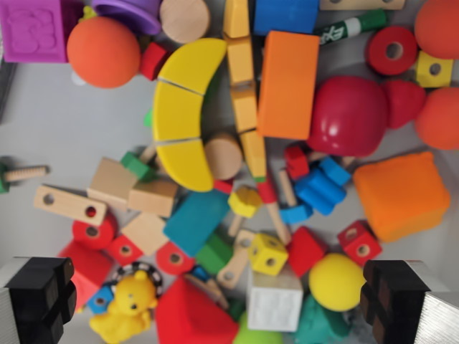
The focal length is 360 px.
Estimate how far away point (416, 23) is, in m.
0.349
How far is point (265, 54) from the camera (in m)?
0.326
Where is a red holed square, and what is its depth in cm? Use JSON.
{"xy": [357, 240], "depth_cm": 40.4}
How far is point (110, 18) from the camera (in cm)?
30.9
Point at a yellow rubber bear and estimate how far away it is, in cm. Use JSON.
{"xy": [126, 319], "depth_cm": 43.7}
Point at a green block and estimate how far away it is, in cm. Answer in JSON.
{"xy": [216, 254], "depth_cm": 40.3}
